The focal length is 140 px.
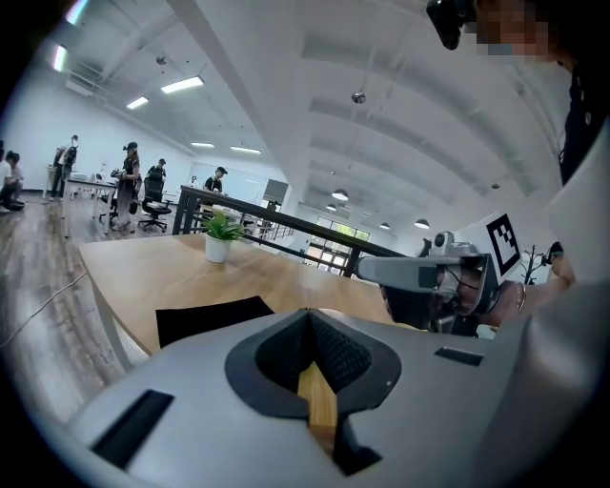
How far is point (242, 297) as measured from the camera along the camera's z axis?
359 mm

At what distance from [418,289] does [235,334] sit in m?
0.146

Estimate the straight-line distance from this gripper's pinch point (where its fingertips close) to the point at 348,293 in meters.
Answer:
0.604

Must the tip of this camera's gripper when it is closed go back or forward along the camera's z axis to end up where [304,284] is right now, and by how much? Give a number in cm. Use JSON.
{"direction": "forward", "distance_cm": 48.4}

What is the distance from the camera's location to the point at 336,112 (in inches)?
103.81

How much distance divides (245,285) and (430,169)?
5.032 m

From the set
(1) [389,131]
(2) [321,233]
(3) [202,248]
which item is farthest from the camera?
(1) [389,131]

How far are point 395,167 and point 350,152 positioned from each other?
1.427 metres

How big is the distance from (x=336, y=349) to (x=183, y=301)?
348mm

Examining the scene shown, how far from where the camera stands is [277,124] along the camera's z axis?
6.908ft

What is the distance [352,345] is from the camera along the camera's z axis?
2.44 inches

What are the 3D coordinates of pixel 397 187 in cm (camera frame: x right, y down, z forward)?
(326.3, -187.2, 439.6)

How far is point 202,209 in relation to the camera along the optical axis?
2495 millimetres

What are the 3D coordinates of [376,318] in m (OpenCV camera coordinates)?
(0.264, 0.290, 0.460)

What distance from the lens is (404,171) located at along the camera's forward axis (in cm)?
361.1

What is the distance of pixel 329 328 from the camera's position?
0.080 metres

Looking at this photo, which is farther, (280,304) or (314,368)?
(280,304)

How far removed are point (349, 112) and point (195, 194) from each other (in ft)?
11.480

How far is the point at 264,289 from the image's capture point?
0.447 metres

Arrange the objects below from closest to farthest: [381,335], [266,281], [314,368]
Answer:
[381,335], [314,368], [266,281]

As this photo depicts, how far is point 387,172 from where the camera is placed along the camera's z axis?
3.993 metres

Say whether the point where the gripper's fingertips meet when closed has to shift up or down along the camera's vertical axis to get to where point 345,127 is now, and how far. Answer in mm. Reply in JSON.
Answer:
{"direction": "up", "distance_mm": 2875}

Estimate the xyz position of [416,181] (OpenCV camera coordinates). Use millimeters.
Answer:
(3583, -1889, 3749)

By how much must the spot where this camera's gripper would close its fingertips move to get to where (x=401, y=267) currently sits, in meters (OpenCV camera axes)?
(0.080, -0.029, 0.006)

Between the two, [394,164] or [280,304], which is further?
[394,164]

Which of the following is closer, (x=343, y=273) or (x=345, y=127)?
(x=343, y=273)

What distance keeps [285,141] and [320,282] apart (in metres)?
3.159
